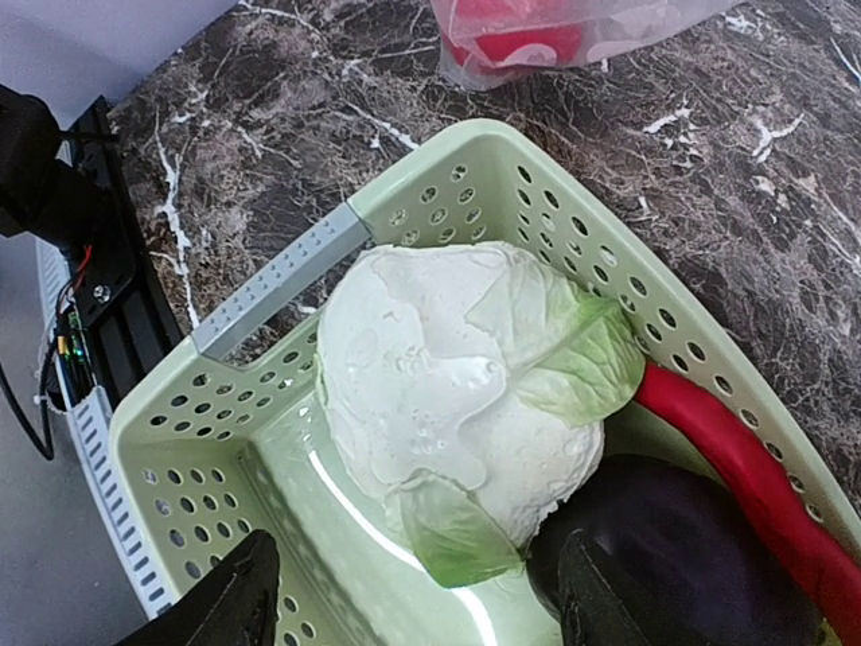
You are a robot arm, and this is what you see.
**Question:** Lateral shift needed to align the end effector with the red pepper at [665, 400]?
**Answer:** Estimate: 83 millimeters to the right.

**Question:** Teleop check: in the wrist view, should I jog up or down to line up with the red pepper at [665, 400], and how far?
**Answer:** 4 millimeters up relative to the gripper axis.

**Question:** How far away along the pointing direction is the red pepper at [665, 400] from the gripper fingertips?
**Answer:** 53 millimeters in the pointing direction.

